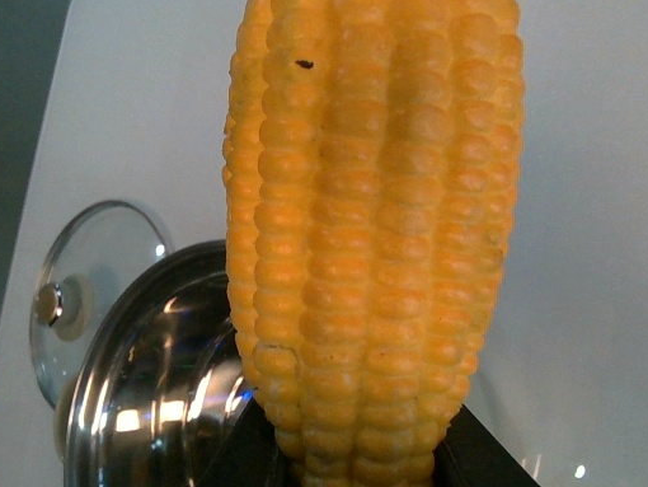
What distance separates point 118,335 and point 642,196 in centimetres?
32.9

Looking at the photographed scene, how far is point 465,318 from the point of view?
0.232 feet

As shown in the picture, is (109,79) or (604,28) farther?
(109,79)

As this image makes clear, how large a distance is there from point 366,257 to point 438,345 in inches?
0.63

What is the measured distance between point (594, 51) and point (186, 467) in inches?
15.39

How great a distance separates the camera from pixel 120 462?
1.064ft

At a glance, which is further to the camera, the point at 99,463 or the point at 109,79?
the point at 109,79

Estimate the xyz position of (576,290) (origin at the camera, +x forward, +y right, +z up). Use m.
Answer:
(0.307, 0.151, -0.028)

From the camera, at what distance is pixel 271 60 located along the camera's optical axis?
0.07 m

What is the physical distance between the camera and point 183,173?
19.12 inches

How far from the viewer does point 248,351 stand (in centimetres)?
7.3

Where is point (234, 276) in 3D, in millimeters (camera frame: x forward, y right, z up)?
(74, -13, -5)

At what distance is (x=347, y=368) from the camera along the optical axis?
0.07 metres

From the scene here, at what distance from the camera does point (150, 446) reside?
33.9cm

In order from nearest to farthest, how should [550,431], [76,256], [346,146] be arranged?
[346,146]
[550,431]
[76,256]

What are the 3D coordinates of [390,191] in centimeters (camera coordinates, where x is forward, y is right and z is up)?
(6.8, 0.9, 0.7)

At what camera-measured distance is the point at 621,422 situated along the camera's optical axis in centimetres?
28.2

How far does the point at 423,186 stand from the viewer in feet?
0.22

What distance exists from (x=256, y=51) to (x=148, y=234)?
0.46 meters

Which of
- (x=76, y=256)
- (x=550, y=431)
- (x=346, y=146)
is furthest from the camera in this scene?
(x=76, y=256)

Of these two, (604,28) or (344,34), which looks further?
(604,28)

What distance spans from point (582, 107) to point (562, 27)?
0.06m
